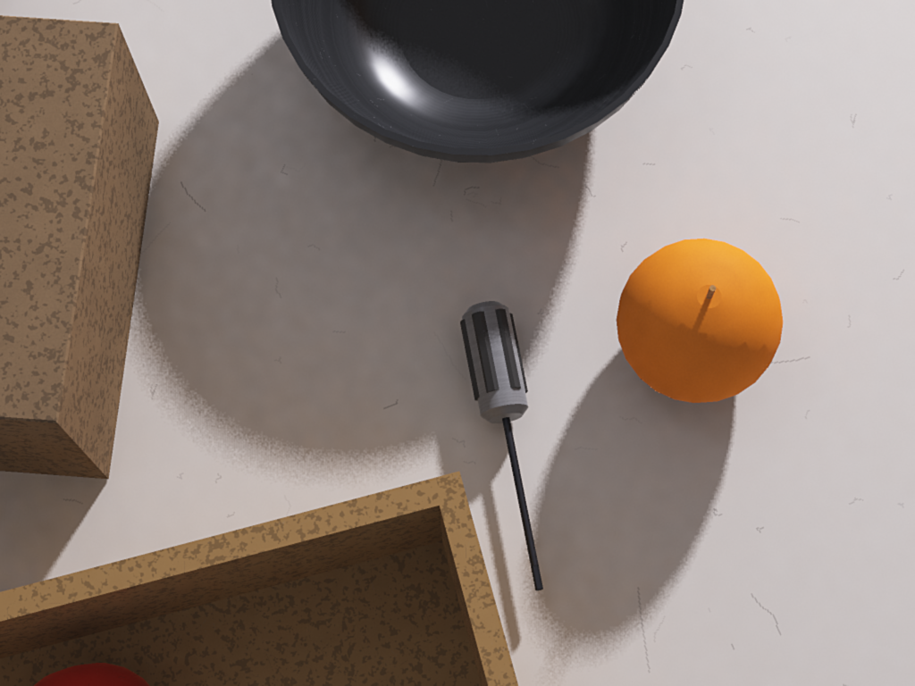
range to the spot at (x=359, y=404)	0.729 m
the screwdriver seen at (x=499, y=389) to the spot at (x=469, y=526) straight line	0.088 m
closer to camera (the spot at (x=469, y=526) vs the spot at (x=894, y=10))	the spot at (x=469, y=526)
estimated depth of the spot at (x=205, y=179)	0.760 m
